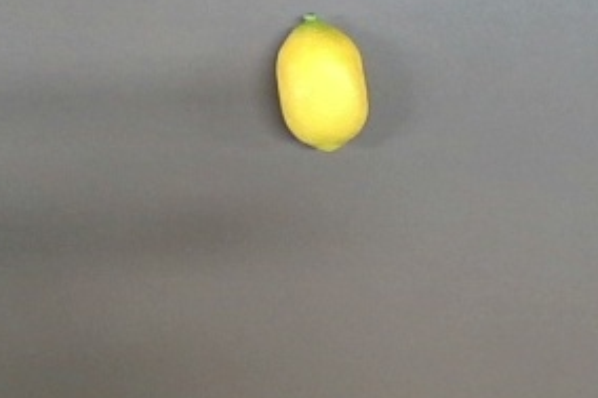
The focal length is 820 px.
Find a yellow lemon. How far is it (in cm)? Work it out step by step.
Pixel: (319, 68)
Opposite edges: (322, 20), (322, 148)
Apparent size = 148 - 20 = 128 px
True size ≈ 8.6 cm
Distance from the camera = focal length · true size / apparent size = 820 · 8.6 / 128 = 55.1 cm
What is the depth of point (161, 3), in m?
0.58
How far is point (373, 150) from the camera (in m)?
0.60
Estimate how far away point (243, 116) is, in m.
0.59
